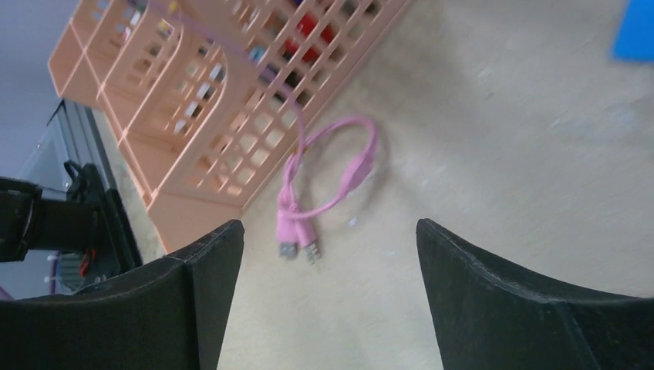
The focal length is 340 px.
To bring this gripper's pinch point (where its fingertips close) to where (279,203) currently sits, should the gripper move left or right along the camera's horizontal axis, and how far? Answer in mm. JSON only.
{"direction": "left", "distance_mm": 41}

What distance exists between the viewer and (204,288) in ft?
0.34

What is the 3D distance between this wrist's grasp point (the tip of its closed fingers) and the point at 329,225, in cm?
11.6

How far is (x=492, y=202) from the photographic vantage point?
20.7 centimetres

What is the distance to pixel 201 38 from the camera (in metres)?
0.27

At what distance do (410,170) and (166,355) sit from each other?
0.19m

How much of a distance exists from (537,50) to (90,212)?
1.641 feet

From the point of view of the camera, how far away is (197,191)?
26.2cm

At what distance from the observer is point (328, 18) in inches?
8.92

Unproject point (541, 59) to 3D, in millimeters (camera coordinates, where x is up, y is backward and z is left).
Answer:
(82, -207, -130)

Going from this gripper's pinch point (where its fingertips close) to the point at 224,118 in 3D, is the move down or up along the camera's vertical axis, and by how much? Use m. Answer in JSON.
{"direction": "up", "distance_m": 0.065}

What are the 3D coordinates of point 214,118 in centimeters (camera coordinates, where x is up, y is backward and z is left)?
(4.9, -22.7, 8.0)

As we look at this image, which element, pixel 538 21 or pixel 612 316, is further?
pixel 538 21

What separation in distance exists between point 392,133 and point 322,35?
8.7 centimetres

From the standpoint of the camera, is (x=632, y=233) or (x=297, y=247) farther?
(x=297, y=247)

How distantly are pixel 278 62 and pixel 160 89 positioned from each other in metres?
0.11

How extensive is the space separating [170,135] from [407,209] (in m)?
0.22

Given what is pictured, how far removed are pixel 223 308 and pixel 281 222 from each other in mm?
153

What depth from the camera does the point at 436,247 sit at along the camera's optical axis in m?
0.12

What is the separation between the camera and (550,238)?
0.19 meters

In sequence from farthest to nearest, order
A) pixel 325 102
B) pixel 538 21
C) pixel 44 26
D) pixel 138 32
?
pixel 44 26 > pixel 138 32 > pixel 325 102 > pixel 538 21

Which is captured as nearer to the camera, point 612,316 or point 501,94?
point 612,316

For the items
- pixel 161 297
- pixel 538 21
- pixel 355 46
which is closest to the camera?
pixel 161 297

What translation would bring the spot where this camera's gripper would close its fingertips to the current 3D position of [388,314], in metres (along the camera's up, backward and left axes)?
(-0.070, -0.079, -0.039)

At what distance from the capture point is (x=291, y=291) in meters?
0.27

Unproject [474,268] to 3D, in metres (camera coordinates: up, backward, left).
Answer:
(-0.021, -0.089, -0.038)

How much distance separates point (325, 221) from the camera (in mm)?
267
